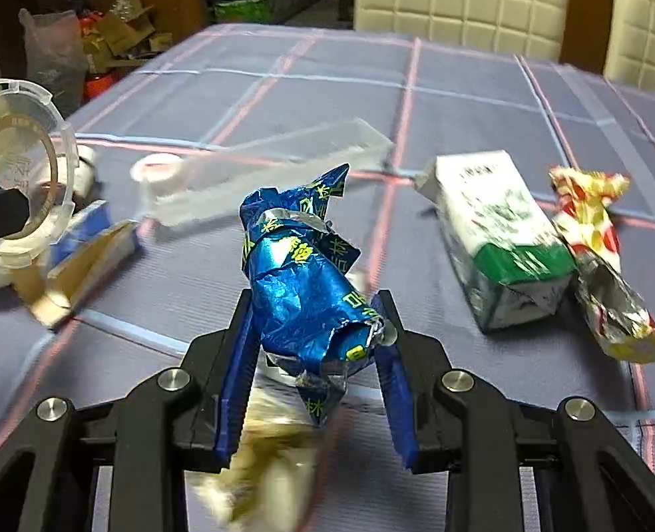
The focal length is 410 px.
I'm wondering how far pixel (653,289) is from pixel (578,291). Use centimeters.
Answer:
10.5 cm or so.
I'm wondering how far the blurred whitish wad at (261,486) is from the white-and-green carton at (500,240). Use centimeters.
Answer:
15.2 cm or so.
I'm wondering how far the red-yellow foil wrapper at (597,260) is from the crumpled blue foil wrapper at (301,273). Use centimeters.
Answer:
14.4 cm or so.
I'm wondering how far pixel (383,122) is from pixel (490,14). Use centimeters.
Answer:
45.7 cm or so.
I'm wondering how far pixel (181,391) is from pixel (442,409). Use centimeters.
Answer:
5.2 cm or so.
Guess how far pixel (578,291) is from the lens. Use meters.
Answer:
It's 0.167 m away.
